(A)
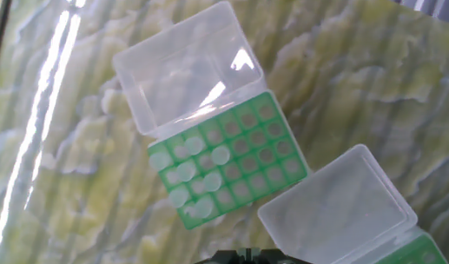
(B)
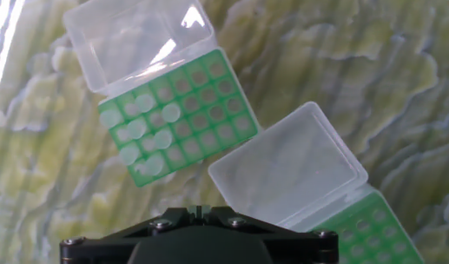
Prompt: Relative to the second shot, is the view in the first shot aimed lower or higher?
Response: higher

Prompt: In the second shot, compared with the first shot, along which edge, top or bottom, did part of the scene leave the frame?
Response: top

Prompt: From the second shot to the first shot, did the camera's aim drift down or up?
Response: up

